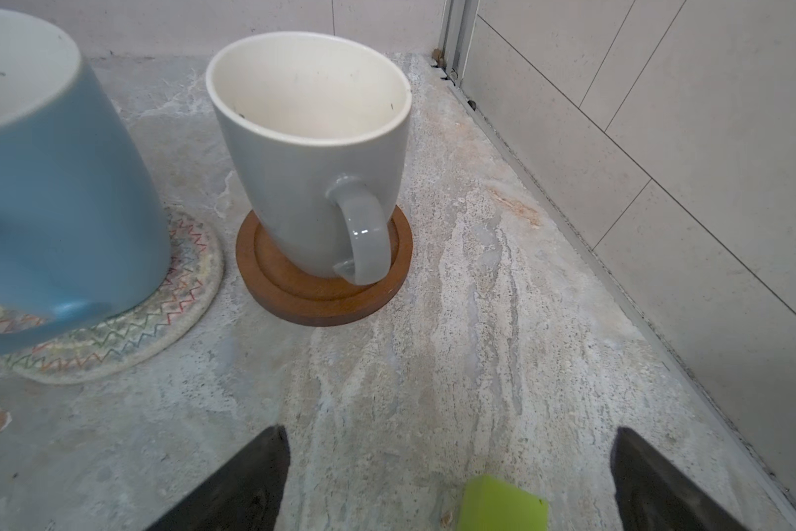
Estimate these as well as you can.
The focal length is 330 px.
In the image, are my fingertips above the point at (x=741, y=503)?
yes
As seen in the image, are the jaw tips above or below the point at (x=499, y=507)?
above
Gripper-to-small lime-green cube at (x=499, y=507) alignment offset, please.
2.2 centimeters to the right; 5.9 centimeters down
